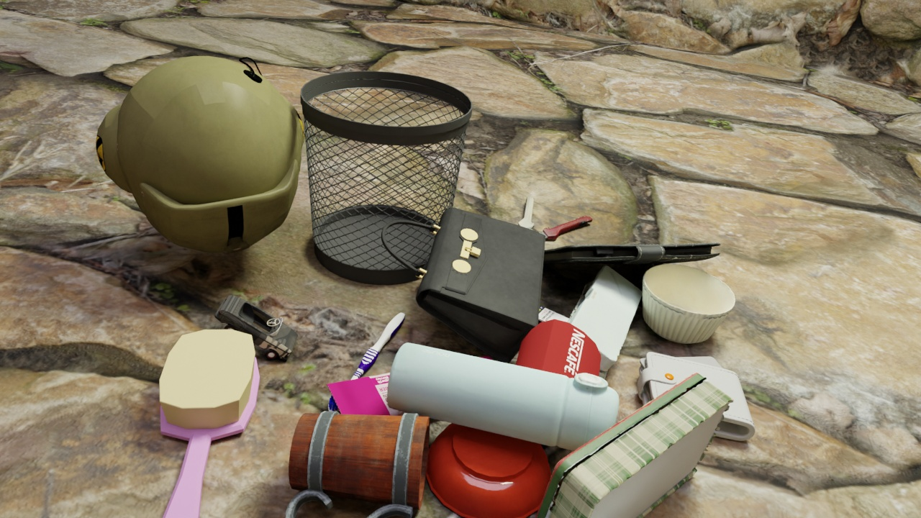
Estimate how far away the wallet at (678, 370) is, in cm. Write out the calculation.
Opposite edges: (639, 371), (753, 420)
True size parallel to the image plane ≈ 14.0 cm
Size in the image = √((753 - 639)² + (420 - 371)²) = 124 px
Focal length ≈ 660 px
Distance from the camera = focal length · true size / size in the image = 660 · 14.0 / 124 = 74.5 cm
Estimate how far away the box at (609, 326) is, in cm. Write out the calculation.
Opposite edges: (607, 266), (602, 372)
True size parallel to the image plane ≈ 13.3 cm
Size in the image = √((607 - 602)² + (372 - 266)²) = 106 px
Distance from the camera = focal length · true size / size in the image = 660 · 13.3 / 106 = 82.8 cm
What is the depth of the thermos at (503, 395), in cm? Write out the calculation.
Opposite edges: (388, 379), (617, 418)
True size parallel to the image plane ≈ 21.5 cm
Size in the image = √((617 - 388)² + (418 - 379)²) = 232 px
Distance from the camera = focal length · true size / size in the image = 660 · 21.5 / 232 = 61.2 cm
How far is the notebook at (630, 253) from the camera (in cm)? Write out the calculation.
Opposite edges: (544, 256), (717, 253)
True size parallel to the image plane ≈ 24.1 cm
Size in the image = √((717 - 544)² + (256 - 253)²) = 173 px
Distance from the camera = focal length · true size / size in the image = 660 · 24.1 / 173 = 91.9 cm
